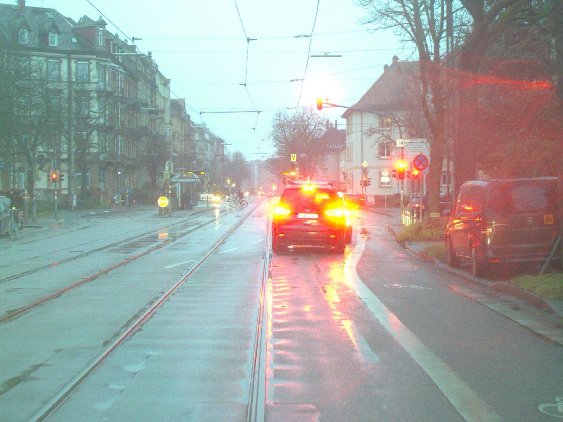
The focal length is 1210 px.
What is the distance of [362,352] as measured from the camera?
38.4 feet

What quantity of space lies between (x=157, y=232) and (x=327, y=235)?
141 feet

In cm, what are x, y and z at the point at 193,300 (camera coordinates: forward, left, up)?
(1696, 124, -126)

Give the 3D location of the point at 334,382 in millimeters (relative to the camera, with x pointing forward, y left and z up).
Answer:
(9776, -431, -1381)

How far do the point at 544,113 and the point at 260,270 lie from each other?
22440 millimetres

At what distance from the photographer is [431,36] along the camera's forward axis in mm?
40544

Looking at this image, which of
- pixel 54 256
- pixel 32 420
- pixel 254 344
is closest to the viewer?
pixel 32 420

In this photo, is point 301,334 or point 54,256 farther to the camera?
point 54,256

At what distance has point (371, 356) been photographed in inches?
449

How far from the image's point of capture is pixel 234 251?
3063 cm

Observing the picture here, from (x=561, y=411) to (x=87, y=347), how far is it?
16.2 ft

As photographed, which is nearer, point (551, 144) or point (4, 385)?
point (4, 385)

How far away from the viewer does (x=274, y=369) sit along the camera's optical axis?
10.5 metres

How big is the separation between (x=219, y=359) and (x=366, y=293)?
762cm

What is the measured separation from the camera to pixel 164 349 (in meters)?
11.7

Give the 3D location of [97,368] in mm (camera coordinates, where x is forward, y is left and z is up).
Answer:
(10517, 1607, -1364)

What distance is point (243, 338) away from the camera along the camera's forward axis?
12703 millimetres

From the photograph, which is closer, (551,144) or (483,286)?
(483,286)

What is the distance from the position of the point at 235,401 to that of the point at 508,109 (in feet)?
120

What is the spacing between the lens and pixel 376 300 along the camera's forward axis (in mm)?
17143

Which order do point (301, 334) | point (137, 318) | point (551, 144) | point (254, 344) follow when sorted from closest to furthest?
point (254, 344), point (301, 334), point (137, 318), point (551, 144)

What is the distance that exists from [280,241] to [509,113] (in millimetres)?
15483

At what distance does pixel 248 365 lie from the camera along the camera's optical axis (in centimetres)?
1071
